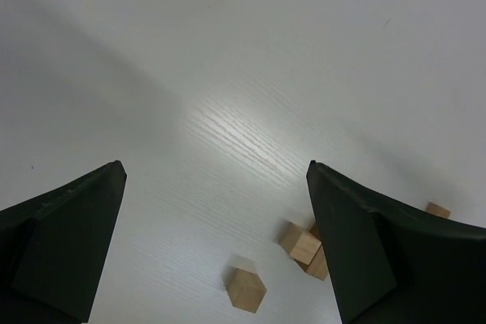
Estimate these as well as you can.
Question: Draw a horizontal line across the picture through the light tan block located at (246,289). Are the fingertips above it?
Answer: yes

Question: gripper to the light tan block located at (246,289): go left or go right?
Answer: right

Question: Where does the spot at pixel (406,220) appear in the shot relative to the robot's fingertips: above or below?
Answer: below

